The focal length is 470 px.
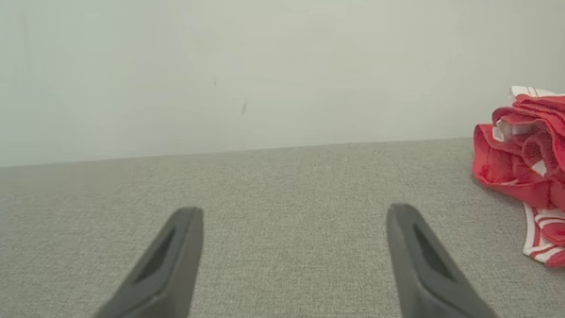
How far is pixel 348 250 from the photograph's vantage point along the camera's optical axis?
29.2 cm

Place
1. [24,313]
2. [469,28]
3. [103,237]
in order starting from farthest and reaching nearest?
[469,28] > [103,237] > [24,313]

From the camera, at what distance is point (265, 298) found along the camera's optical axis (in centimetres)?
26.0

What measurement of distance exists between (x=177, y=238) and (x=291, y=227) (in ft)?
0.76

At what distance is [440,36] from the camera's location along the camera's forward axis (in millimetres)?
580

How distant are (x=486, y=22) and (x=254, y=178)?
365mm

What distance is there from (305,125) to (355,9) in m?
0.16

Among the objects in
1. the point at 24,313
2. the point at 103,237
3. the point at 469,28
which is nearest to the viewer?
the point at 24,313

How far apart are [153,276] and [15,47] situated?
67.1 cm

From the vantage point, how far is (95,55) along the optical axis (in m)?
0.64

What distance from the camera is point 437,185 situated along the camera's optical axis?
36.2cm

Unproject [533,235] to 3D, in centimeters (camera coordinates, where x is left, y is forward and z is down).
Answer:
(-16.0, 28.3, 4.8)

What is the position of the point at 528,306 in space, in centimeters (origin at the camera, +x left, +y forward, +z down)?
(-13.3, 23.4, 7.9)

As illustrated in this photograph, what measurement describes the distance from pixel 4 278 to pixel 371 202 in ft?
0.84

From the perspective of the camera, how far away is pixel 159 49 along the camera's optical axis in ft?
2.06

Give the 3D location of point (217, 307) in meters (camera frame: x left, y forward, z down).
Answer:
(0.037, 0.257, 0.083)

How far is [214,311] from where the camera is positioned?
0.25 metres

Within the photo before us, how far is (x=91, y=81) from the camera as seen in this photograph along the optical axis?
65.3cm

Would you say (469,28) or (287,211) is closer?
(287,211)

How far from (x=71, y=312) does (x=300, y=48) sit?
1.426 ft

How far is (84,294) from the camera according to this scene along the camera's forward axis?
10.94 inches

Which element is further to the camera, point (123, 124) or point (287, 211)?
point (123, 124)
